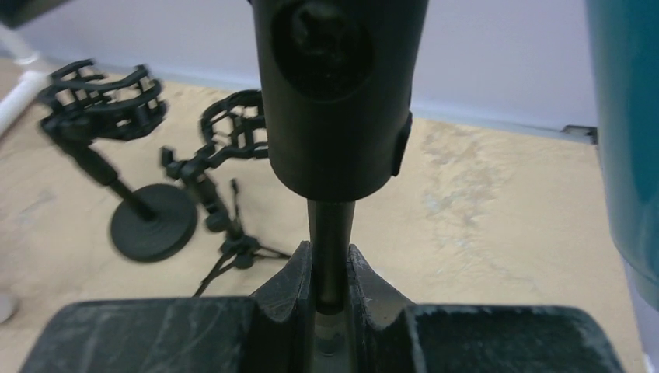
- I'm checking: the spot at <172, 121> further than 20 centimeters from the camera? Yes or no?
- Yes
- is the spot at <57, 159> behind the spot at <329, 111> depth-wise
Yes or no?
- Yes
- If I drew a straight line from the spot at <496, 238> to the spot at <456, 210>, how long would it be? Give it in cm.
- Roughly 5.8 centimeters
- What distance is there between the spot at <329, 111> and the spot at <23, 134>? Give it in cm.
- Roughly 67.1 centimeters
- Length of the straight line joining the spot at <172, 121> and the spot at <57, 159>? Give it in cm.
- Roughly 17.1 centimeters
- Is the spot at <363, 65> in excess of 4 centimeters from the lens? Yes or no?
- Yes
